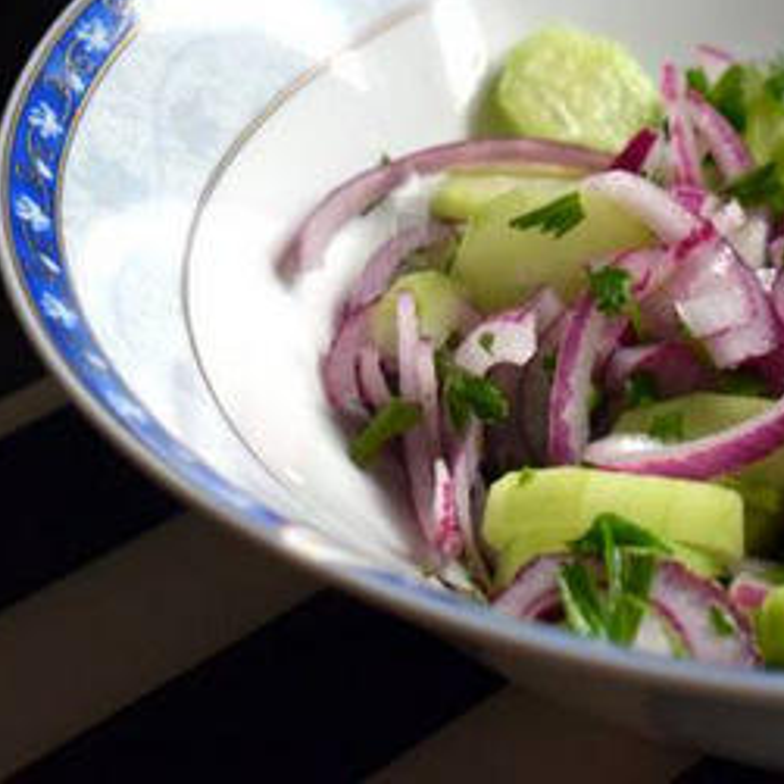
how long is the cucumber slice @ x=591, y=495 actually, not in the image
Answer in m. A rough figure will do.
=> 0.04
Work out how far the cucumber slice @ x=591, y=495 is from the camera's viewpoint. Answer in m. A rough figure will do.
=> 0.43
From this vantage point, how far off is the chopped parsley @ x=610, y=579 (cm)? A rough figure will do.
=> 42
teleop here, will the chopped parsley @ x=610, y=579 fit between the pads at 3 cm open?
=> yes
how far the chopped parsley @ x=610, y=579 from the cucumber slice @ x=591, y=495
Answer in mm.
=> 21
